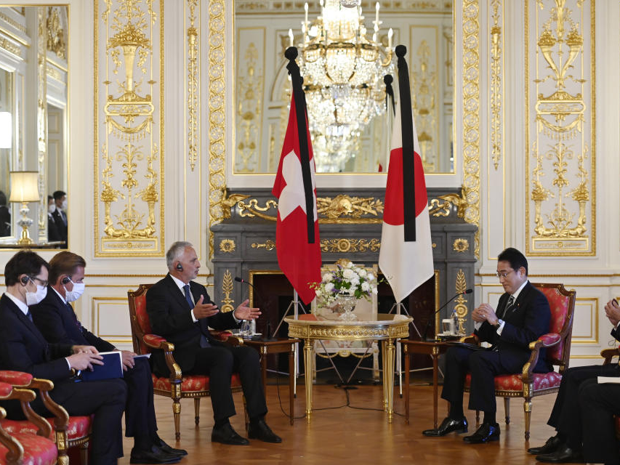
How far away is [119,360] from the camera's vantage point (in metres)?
4.61

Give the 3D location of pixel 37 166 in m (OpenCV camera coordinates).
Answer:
(-2.59, -0.62, 8.02)

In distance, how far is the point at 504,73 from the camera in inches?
313

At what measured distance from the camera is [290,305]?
7.73m

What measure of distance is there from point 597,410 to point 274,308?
408 centimetres

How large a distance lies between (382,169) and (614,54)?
95.2 inches

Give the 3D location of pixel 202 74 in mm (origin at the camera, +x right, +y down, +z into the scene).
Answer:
(-1016, -1493, 7990)

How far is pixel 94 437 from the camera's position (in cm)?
425

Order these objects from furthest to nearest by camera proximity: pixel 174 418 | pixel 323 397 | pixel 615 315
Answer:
pixel 323 397 → pixel 174 418 → pixel 615 315

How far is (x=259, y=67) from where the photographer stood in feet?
26.6

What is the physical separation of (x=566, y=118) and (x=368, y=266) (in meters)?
2.32

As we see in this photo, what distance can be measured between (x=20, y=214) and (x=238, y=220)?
2.10 m

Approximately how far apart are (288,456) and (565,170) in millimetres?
4257

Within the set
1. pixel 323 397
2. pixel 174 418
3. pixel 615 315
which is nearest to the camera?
pixel 615 315

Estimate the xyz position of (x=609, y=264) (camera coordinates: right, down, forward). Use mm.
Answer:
(2793, 295, 7917)

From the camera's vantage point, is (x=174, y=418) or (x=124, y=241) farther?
(x=124, y=241)

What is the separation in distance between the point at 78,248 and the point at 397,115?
10.8ft

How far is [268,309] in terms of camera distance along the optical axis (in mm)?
7998

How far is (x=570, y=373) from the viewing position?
4.97 m

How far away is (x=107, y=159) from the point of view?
7949 mm

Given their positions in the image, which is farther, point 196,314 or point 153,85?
point 153,85

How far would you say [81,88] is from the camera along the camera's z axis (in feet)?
26.3

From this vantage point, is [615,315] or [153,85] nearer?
[615,315]
